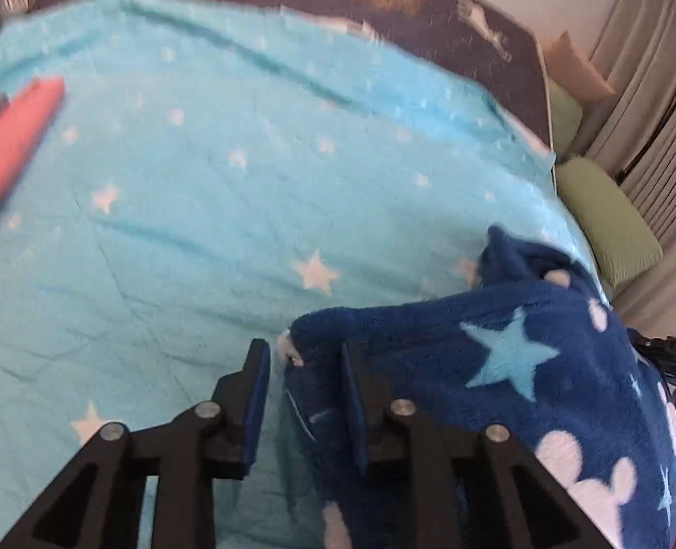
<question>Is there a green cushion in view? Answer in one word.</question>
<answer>Yes</answer>
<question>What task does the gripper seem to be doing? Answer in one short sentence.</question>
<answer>It seems to be handling or folding a dark blue fleece item on a bed.</answer>
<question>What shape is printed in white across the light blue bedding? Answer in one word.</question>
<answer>Stars</answer>
<question>Estimate how far the light blue blanket at (215, 202) lies from the spot at pixel (350, 374) in the physical scene. (Unit: cm)</question>
<answer>13.9 cm</answer>
<question>If I'm looking through this camera, how far away is the spot at pixel (350, 374)? (Unit: cm)</question>
<answer>9.9 cm</answer>
